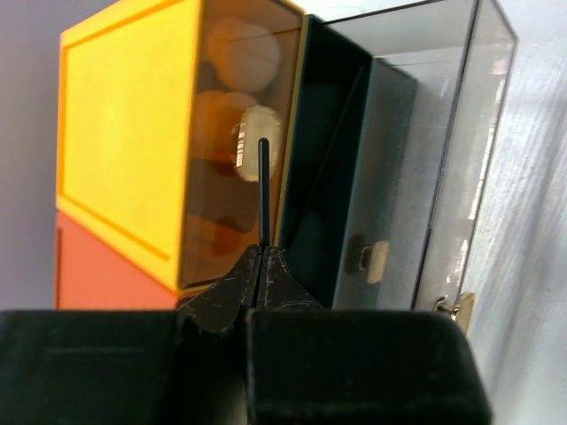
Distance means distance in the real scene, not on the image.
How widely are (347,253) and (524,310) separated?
14.0 cm

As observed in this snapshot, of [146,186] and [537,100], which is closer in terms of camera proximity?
[146,186]

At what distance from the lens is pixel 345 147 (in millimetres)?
275

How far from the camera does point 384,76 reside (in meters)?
0.27

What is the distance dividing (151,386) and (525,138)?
0.32 metres

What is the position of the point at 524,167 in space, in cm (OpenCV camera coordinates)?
(18.9, -3.7, 26.3)

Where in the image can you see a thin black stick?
(263, 189)

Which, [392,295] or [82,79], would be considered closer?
[82,79]

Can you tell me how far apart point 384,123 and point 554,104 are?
0.388ft

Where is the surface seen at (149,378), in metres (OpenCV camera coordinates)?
(-0.011, 0.014, 0.030)

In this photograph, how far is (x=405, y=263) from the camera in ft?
1.09

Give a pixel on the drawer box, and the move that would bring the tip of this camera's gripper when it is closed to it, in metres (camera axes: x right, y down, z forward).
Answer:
[125,150], offset (-0.090, -0.058, 0.069)

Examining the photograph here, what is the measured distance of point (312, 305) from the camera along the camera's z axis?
0.271ft

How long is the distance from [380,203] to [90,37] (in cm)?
26.3

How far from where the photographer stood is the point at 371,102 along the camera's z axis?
26.1 cm

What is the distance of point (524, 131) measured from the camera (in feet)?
0.86

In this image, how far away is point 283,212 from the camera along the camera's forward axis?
0.717 feet

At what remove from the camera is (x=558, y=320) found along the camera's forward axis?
25.0 cm

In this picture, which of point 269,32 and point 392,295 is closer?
point 269,32
